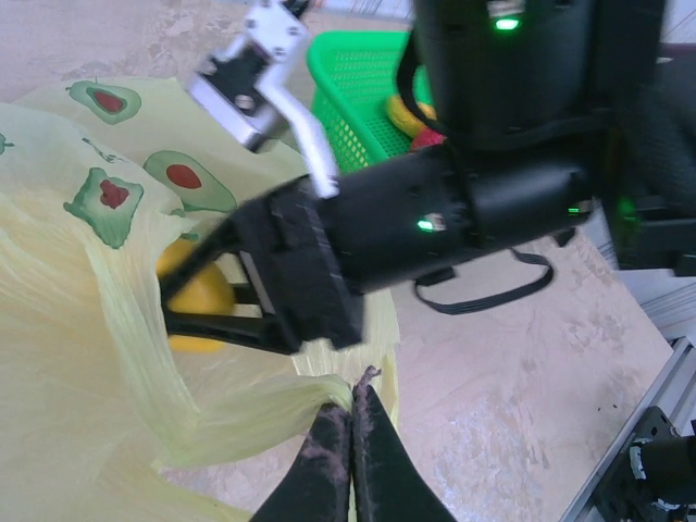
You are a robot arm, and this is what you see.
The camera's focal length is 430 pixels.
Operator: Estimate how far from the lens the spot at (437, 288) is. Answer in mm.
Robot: 471 millimetres
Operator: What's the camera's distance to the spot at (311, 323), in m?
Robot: 0.168 metres
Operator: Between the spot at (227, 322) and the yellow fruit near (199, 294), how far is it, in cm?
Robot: 2.5 centimetres
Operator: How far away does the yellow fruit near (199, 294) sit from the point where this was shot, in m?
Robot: 0.200 metres
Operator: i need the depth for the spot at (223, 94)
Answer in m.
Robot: 0.169 metres
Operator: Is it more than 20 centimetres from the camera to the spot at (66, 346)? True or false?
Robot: true
